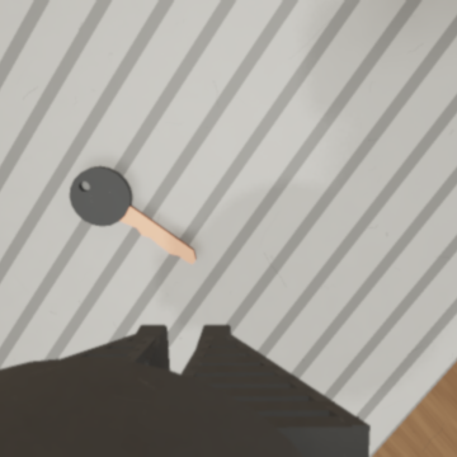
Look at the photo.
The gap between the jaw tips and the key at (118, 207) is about 90 mm.
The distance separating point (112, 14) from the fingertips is 125 mm.
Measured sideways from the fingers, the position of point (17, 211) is 79 mm to the left.
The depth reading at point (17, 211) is 215 mm.
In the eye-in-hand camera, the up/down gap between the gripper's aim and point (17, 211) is 15 mm up.
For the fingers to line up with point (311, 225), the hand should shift 34 mm to the right.
